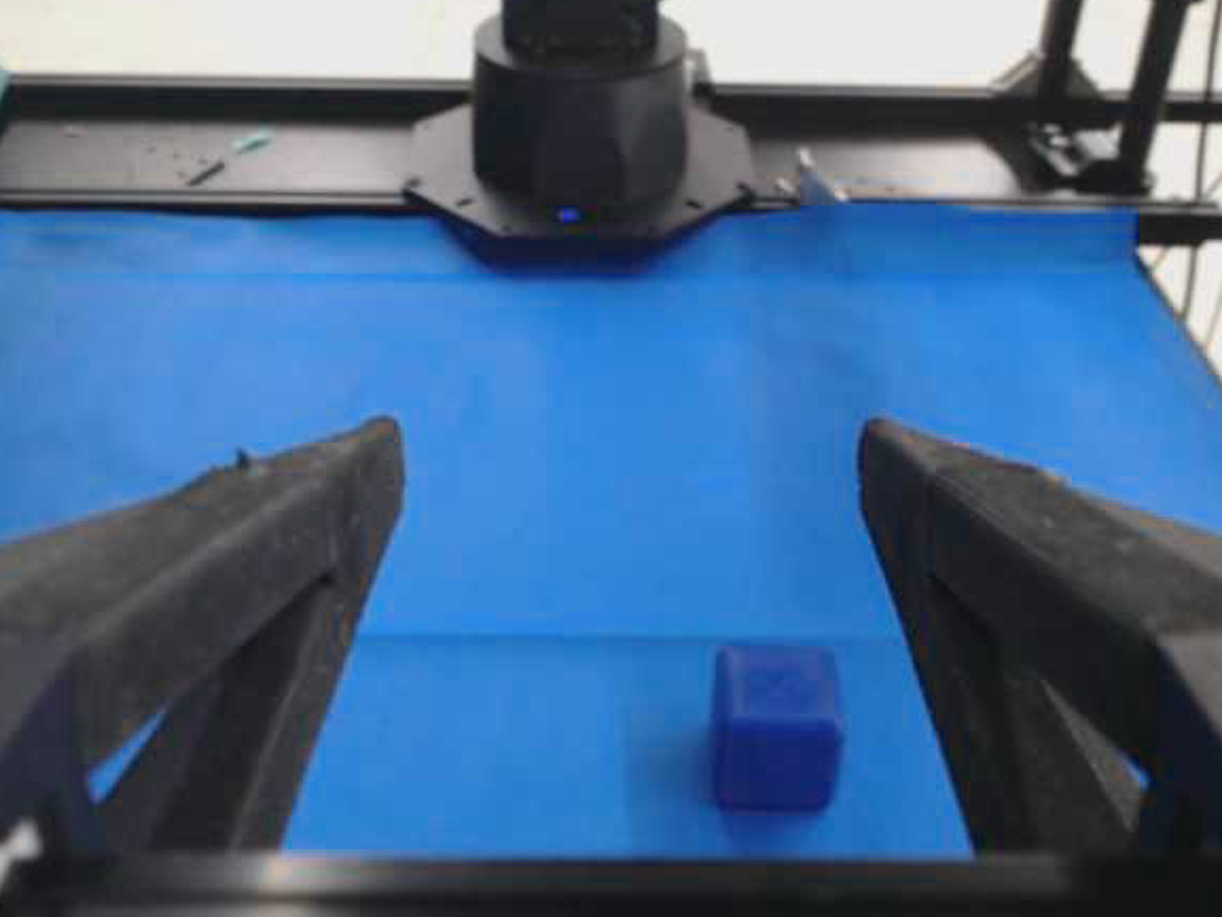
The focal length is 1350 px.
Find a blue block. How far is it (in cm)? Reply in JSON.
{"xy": [778, 729], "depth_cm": 41.4}
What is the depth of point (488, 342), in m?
0.66
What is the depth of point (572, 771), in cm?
44.9
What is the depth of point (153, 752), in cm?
13.1
